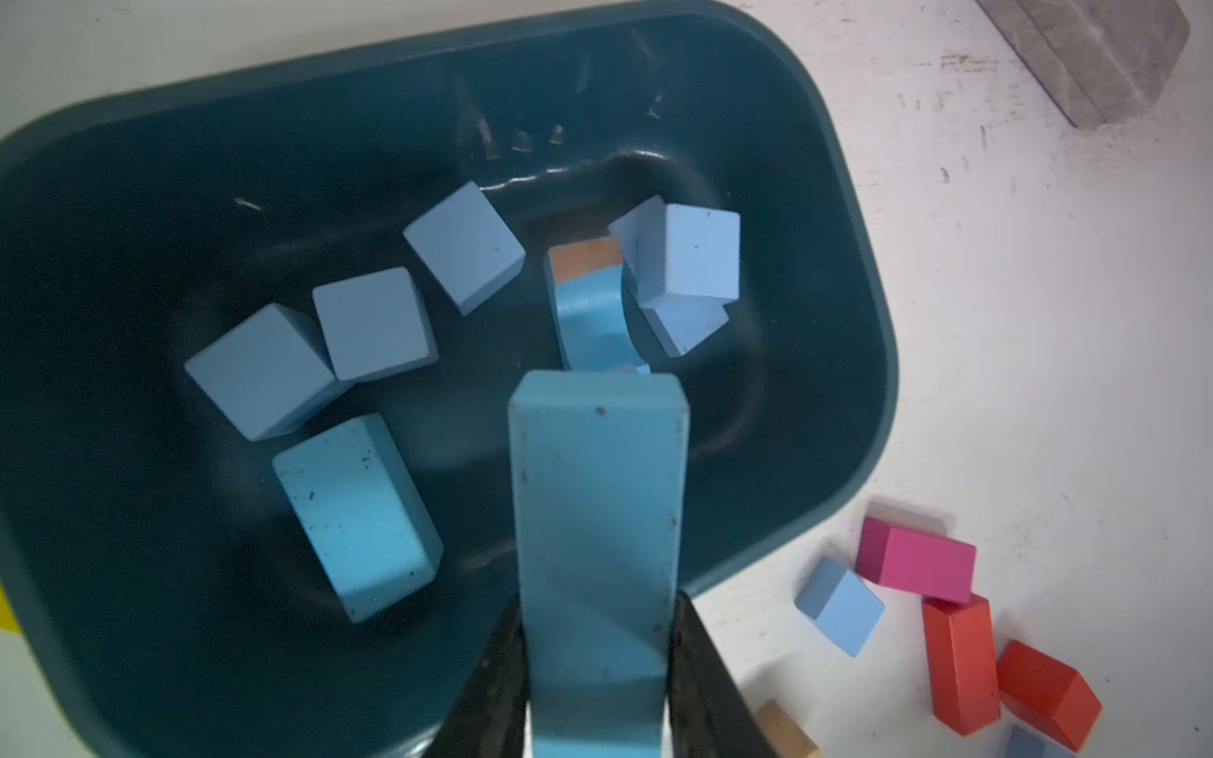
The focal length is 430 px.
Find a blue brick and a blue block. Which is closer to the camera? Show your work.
Blue brick: at (836, 601), depth ≈ 20.2 cm
Blue block: at (343, 475), depth ≈ 13.8 cm
Depths: 13.8 < 20.2
Answer: blue block
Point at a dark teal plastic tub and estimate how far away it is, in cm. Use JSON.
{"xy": [191, 201], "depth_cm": 12.3}
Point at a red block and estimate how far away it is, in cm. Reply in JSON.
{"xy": [958, 627], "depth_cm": 22.0}
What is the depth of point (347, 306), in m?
0.139
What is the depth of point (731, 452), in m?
0.198
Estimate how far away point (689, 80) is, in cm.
15.6
